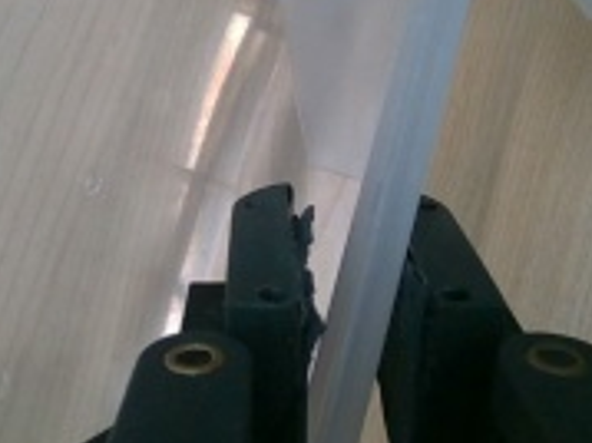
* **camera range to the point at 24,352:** 17.2 cm
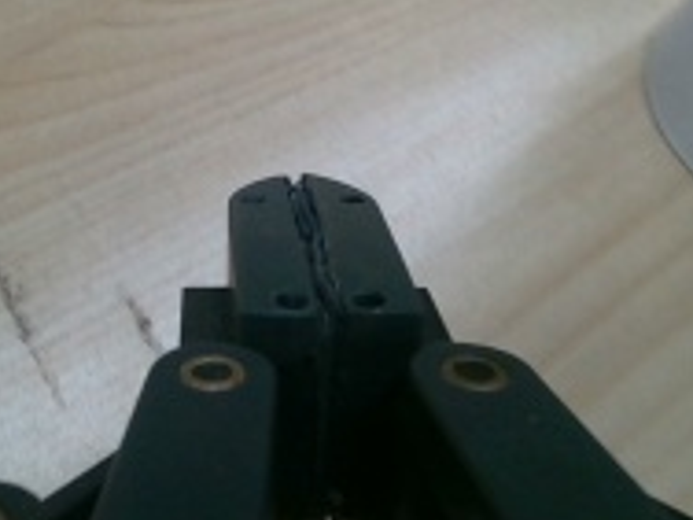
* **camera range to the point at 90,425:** 14.8 cm
